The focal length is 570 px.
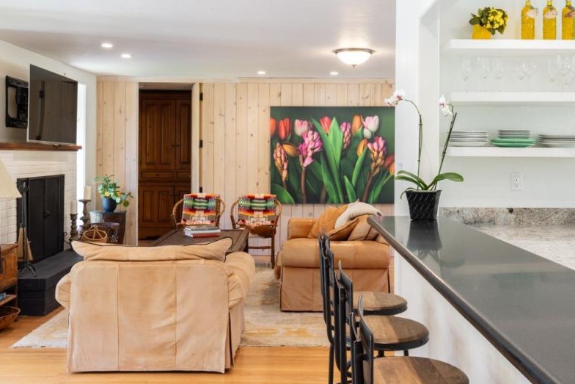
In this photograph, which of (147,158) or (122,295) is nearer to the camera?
(122,295)

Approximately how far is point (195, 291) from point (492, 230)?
6.08 ft

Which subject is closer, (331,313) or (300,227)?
(331,313)

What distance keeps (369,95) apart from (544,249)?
5.89 metres

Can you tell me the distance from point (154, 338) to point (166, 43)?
3037mm

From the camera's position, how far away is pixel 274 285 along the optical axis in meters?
6.25

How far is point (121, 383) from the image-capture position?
3.62 metres

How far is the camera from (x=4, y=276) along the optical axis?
15.2 feet

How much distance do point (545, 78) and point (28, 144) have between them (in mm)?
4693

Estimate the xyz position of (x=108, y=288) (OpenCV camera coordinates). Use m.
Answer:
(-1.13, 0.61, 3.66)

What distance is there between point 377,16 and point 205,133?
422cm

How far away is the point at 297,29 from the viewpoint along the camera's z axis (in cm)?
491

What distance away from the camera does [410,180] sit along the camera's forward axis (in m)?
2.97

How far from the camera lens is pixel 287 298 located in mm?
5136

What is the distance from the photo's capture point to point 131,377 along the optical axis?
3.72 m

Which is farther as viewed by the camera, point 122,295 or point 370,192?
point 370,192

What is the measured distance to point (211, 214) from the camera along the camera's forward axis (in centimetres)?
716

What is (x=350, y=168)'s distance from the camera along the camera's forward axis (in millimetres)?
8056

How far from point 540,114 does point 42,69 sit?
4546 mm

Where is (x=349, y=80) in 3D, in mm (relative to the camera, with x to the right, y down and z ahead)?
(891, -1604, 8094)

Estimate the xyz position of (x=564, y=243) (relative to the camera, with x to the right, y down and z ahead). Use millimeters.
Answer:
(1288, 237, 2660)

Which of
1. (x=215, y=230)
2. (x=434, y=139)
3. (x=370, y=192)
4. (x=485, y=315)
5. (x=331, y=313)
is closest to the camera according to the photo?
(x=485, y=315)

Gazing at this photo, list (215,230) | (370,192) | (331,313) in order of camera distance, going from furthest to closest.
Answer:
(370,192), (215,230), (331,313)
